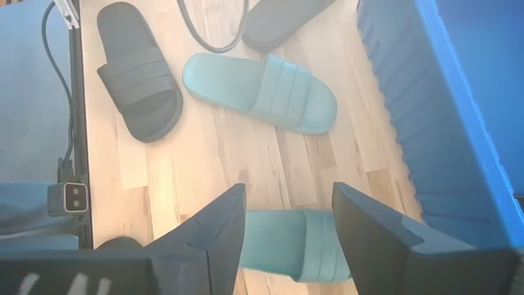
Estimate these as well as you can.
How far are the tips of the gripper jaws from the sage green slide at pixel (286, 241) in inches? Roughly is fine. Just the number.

12

